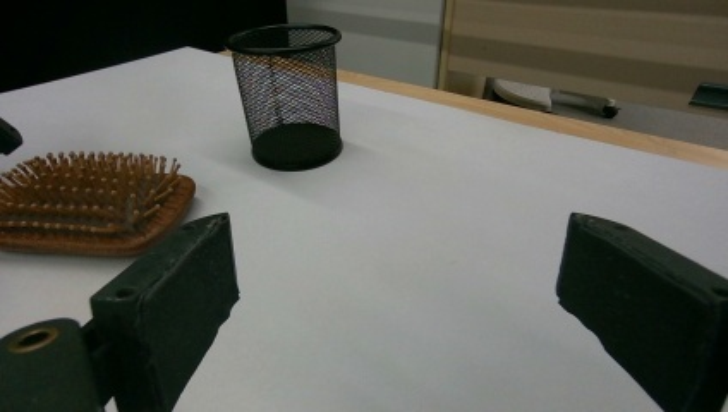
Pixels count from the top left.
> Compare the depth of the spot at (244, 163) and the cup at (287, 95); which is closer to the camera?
cup at (287, 95)
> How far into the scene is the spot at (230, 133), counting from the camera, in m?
0.373
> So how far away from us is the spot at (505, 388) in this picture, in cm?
16.3
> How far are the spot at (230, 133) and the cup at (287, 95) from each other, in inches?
4.8
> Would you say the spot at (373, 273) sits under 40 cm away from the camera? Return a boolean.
true
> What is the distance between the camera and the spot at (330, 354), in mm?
177
